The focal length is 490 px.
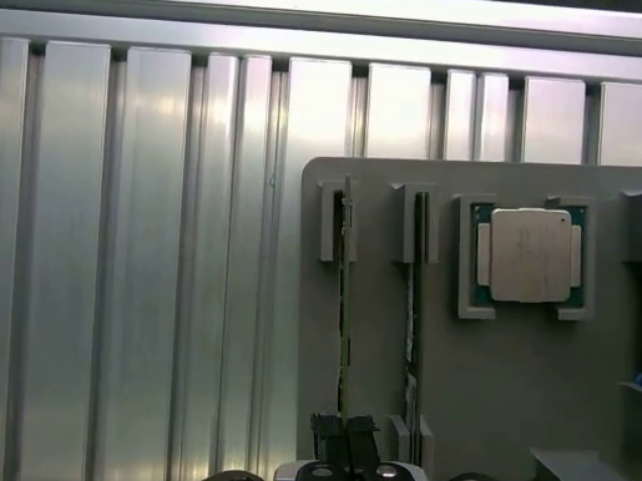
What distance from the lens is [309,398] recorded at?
0.23 metres

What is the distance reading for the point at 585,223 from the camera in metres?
0.23

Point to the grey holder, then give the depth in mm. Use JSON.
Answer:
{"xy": [506, 415], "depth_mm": 237}

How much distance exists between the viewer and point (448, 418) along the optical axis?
23.5 cm

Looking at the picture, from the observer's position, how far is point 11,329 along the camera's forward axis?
9.30 inches

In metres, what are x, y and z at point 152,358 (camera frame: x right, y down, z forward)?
(-0.082, 0.058, 0.239)

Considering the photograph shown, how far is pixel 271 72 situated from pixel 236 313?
121 millimetres

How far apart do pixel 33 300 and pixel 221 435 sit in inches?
4.45

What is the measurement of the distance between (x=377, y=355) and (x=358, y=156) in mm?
98

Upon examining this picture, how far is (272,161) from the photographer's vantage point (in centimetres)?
24.4

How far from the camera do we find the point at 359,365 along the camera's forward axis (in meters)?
0.23

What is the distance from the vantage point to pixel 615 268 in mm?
241

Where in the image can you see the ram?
(344, 304)

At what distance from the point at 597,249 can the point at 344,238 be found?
129 millimetres

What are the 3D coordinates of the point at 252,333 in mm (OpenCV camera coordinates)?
(-34, 46, 241)

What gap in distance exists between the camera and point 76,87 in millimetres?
239

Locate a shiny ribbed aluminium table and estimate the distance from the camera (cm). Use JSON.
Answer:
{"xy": [110, 292], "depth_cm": 23.9}
